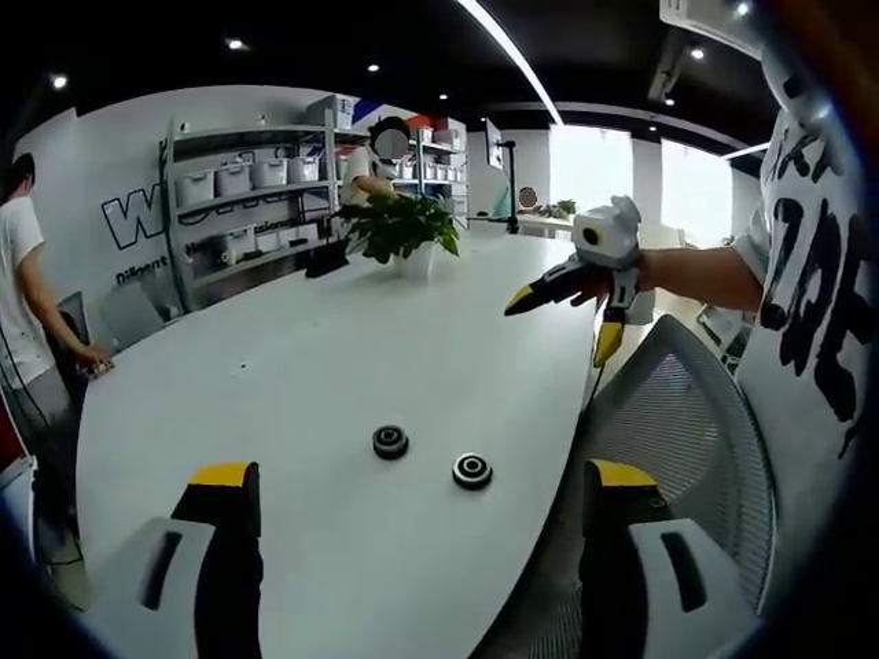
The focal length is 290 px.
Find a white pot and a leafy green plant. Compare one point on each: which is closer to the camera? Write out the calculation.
White pot: at (414, 268), depth ≈ 95.5 cm
Leafy green plant: at (394, 225), depth ≈ 85.7 cm
Compare the depths: 85.7 < 95.5
Closer: leafy green plant
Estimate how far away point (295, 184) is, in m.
1.92
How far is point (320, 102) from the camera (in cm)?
201.5
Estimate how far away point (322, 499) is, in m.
0.27
